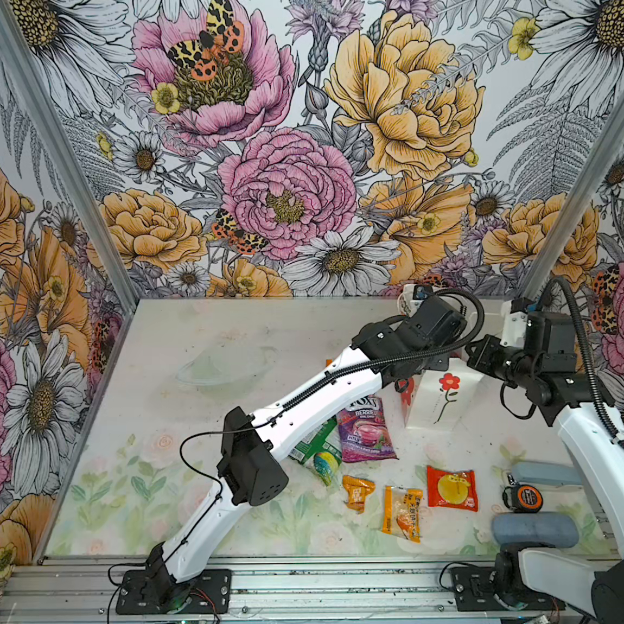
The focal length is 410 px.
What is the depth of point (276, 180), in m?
0.98
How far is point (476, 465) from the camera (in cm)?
91.9
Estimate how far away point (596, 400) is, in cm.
50.5
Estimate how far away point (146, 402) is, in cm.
100.3
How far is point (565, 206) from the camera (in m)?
1.04
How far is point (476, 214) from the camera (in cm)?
106.0
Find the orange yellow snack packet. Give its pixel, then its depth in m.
(401, 507), 0.836 m
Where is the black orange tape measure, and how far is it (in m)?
(521, 499), 0.834 m
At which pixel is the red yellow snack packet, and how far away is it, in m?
(458, 490), 0.861 m
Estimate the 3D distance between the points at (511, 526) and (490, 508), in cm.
5.3
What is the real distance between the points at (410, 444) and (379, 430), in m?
0.09
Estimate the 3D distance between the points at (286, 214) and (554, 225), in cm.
70.3
